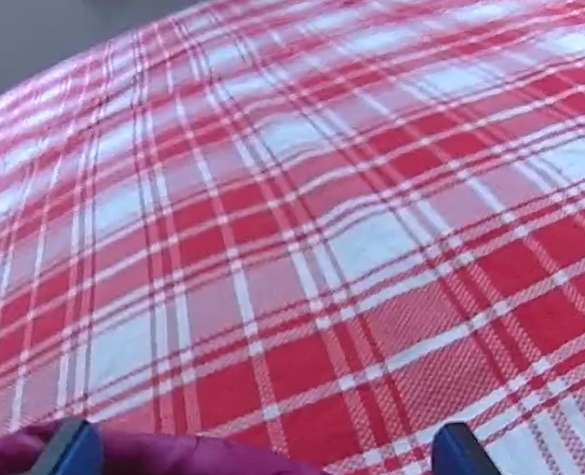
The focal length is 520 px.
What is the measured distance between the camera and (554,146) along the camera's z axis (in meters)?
0.35

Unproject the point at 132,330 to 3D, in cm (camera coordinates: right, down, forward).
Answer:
(-10.2, 5.8, 31.5)

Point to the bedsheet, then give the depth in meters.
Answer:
[445, 238], 0.303 meters

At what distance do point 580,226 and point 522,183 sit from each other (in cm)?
5.6

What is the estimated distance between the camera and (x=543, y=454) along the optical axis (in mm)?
182

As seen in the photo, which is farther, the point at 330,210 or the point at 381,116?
the point at 381,116

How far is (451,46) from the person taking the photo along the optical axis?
1.762ft

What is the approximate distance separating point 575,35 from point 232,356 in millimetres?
510

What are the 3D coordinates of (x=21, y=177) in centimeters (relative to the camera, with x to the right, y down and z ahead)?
(-34.4, -8.4, 59.9)

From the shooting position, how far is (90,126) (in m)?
0.66

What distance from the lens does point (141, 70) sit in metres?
0.81

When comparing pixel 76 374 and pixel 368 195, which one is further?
pixel 368 195

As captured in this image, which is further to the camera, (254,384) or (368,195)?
(368,195)

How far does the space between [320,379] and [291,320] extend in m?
0.05

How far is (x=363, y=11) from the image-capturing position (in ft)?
2.42

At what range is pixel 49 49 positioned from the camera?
6.188ft

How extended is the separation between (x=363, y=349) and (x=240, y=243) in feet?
0.43

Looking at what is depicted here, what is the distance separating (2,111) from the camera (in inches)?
38.70
